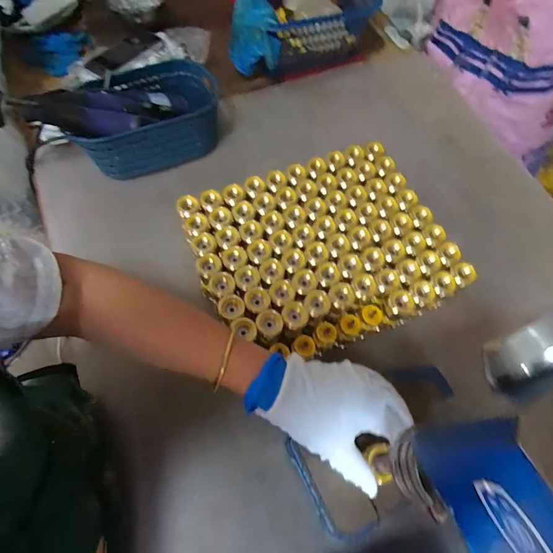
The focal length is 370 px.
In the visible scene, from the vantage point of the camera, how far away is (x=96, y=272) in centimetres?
33.3

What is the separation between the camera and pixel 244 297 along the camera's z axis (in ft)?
1.462

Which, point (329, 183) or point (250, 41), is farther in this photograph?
point (250, 41)

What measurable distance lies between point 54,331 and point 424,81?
752mm

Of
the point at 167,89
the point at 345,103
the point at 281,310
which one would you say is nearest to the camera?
the point at 281,310

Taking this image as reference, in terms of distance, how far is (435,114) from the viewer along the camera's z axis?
778 millimetres

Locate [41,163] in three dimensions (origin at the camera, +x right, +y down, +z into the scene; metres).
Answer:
(-0.380, -0.183, 0.599)

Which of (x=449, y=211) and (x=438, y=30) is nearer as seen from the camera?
(x=449, y=211)

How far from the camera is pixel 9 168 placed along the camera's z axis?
0.604 metres

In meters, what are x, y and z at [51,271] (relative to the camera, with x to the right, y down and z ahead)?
(-0.178, -0.004, 0.293)

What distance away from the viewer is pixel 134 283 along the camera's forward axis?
1.089ft

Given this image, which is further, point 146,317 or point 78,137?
point 78,137

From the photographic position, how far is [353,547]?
1.316 feet

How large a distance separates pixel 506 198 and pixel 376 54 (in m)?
0.392

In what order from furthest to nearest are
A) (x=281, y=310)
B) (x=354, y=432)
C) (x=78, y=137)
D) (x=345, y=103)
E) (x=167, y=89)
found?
(x=345, y=103), (x=167, y=89), (x=78, y=137), (x=281, y=310), (x=354, y=432)

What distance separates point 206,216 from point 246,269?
9.7 centimetres

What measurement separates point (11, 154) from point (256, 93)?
42.9cm

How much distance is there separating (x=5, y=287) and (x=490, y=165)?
661 mm

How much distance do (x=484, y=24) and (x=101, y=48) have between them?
2.321 ft

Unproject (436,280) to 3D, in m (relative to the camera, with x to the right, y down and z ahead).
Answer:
(0.203, 0.005, 0.468)

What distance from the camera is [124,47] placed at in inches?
28.76

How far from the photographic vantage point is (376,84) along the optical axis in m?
0.697

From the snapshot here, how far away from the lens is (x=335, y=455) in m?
0.317
